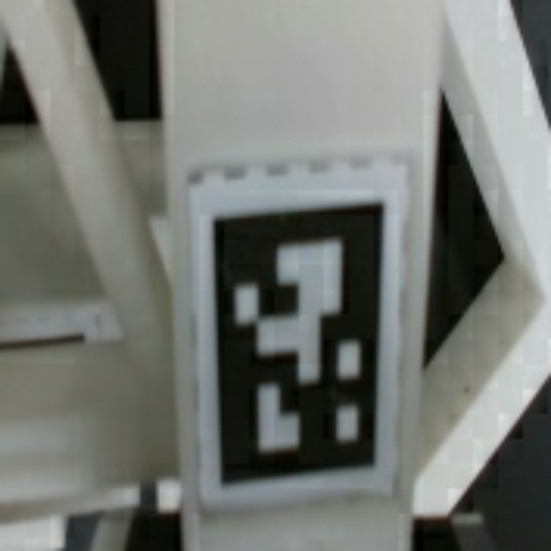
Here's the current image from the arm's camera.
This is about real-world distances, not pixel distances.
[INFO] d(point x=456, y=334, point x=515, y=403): 3.0 cm
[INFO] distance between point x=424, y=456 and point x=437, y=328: 3.5 cm
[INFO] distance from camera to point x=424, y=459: 22.4 cm
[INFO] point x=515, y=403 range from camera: 22.4 cm
